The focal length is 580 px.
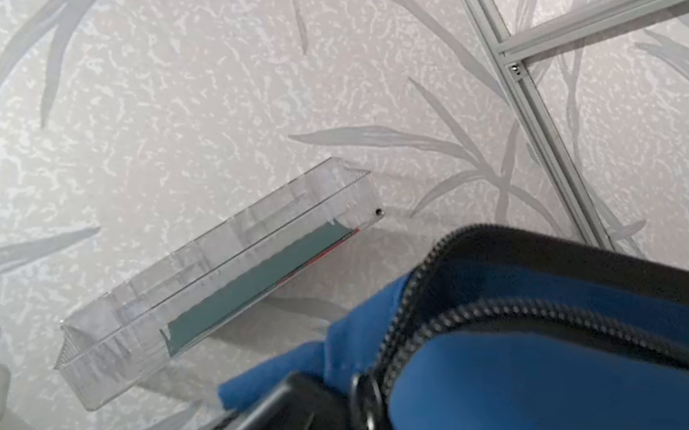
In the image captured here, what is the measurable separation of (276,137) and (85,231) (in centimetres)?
23.3

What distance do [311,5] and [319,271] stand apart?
331 mm

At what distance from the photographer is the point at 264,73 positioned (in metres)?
0.760

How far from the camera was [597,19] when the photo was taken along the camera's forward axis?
635mm

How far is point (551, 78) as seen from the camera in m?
0.799

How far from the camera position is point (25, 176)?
2.282 ft

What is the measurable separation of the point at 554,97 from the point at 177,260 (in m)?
0.547

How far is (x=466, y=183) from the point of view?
848mm

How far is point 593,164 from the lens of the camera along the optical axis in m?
0.822

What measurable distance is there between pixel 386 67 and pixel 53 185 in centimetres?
42.0

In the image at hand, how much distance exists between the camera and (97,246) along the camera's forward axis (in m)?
0.719

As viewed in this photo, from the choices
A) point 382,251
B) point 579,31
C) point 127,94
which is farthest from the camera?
point 382,251

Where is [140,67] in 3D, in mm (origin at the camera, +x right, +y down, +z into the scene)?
(-234, -167, 720)

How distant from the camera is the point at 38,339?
2.326 feet

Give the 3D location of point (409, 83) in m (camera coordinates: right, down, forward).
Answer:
(0.095, -0.178, 0.816)

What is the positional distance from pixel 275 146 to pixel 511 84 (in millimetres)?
365

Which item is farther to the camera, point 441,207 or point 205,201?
point 441,207

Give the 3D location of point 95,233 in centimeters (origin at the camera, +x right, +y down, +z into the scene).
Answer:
(-27.2, 1.4, 71.8)

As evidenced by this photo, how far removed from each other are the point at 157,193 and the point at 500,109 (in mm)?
488

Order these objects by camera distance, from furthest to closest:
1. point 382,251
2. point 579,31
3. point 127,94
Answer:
point 382,251
point 127,94
point 579,31

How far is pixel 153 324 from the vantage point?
0.725 m
